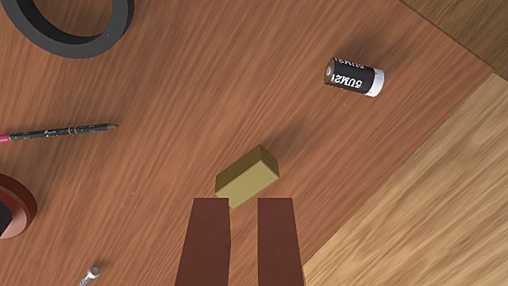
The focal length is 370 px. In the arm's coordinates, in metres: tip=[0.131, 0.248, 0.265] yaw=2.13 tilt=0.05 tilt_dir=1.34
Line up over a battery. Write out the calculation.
Battery: pixel (353, 77)
Where the gripper would land: (241, 42)
Offset right in the image: about 0.103 m
Offset up in the image: about -0.027 m
Image right, in the arm's axes = (cos(yaw), sin(yaw)) = (cos(2.13), sin(2.13)) = (-0.531, 0.848)
Image up, in the arm's axes = (-sin(yaw), cos(yaw)) = (-0.848, -0.531)
Move = offset right * image right + offset up * image up = 0.103 * (-0.531, 0.848) + (-0.027) * (-0.848, -0.531) = (-0.032, 0.102) m
Target = tip + move = (0.131, 0.248) + (-0.032, 0.102) = (0.099, 0.350) m
Length of the move = sqrt((-0.032)^2 + 0.102^2) = 0.107 m
Lined up before moving (within 0.02 m)? 0.107 >= 0.02, so no
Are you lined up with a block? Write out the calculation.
Block: pixel (247, 176)
Where the gripper would land: (241, 42)
Offset right in the image: about 0.003 m
Offset up in the image: about -0.133 m
Image right, in the arm's axes = (cos(yaw), sin(yaw)) = (cos(2.13), sin(2.13)) = (-0.531, 0.848)
Image up, in the arm's axes = (-sin(yaw), cos(yaw)) = (-0.848, -0.531)
Move = offset right * image right + offset up * image up = 0.003 * (-0.531, 0.848) + (-0.133) * (-0.848, -0.531) = (0.111, 0.073) m
Target = tip + move = (0.131, 0.248) + (0.111, 0.073) = (0.242, 0.321) m
Length of the move = sqrt(0.111^2 + 0.073^2) = 0.133 m
Lined up (within 0.02 m)? 0.133 >= 0.02, so no
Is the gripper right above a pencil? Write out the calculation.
Pencil: pixel (56, 132)
Where the gripper would land: (241, 42)
Offset right in the image: about -0.194 m
Offset up in the image: about -0.089 m
Image right, in the arm's axes = (cos(yaw), sin(yaw)) = (cos(2.13), sin(2.13)) = (-0.531, 0.848)
Image up, in the arm's axes = (-sin(yaw), cos(yaw)) = (-0.848, -0.531)
Move = offset right * image right + offset up * image up = -0.194 * (-0.531, 0.848) + (-0.089) * (-0.848, -0.531) = (0.178, -0.117) m
Target = tip + move = (0.131, 0.248) + (0.178, -0.117) = (0.309, 0.131) m
Length of the move = sqrt(0.178^2 + (-0.117)^2) = 0.213 m
Lined up (within 0.02 m)? 0.213 >= 0.02, so no
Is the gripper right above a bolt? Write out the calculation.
Bolt: pixel (90, 275)
Where the gripper would land: (241, 42)
Offset right in the image: about -0.209 m
Offset up in the image: about -0.306 m
Image right, in the arm's axes = (cos(yaw), sin(yaw)) = (cos(2.13), sin(2.13)) = (-0.531, 0.848)
Image up, in the arm's axes = (-sin(yaw), cos(yaw)) = (-0.848, -0.531)
Move = offset right * image right + offset up * image up = -0.209 * (-0.531, 0.848) + (-0.306) * (-0.848, -0.531) = (0.370, -0.015) m
Target = tip + move = (0.131, 0.248) + (0.370, -0.015) = (0.501, 0.233) m
Length of the move = sqrt(0.370^2 + (-0.015)^2) = 0.370 m
Lined up (within 0.02 m)? 0.370 >= 0.02, so no
